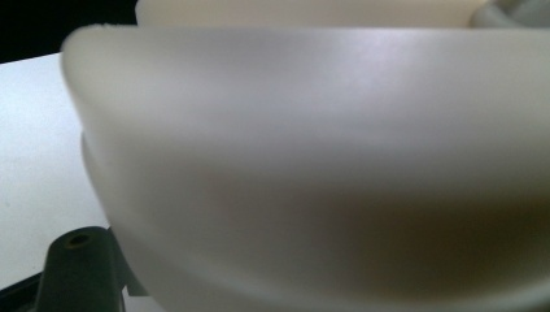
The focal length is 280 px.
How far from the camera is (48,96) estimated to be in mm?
256

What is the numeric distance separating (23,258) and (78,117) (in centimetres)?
13.0

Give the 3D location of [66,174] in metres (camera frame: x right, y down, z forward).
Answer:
(-0.132, 0.012, 0.178)

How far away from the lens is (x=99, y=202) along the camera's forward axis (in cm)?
16.3

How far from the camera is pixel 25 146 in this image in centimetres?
19.9

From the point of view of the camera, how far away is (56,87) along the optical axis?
270 millimetres

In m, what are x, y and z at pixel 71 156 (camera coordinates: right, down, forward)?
(-0.139, 0.001, 0.192)

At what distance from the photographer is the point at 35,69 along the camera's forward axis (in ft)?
0.99

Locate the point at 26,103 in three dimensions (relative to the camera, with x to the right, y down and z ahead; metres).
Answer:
(-0.217, -0.046, 0.245)

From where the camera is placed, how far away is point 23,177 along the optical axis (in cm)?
17.5

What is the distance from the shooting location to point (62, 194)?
0.542ft

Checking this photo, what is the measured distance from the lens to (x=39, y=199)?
0.530 feet

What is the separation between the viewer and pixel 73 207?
0.16m
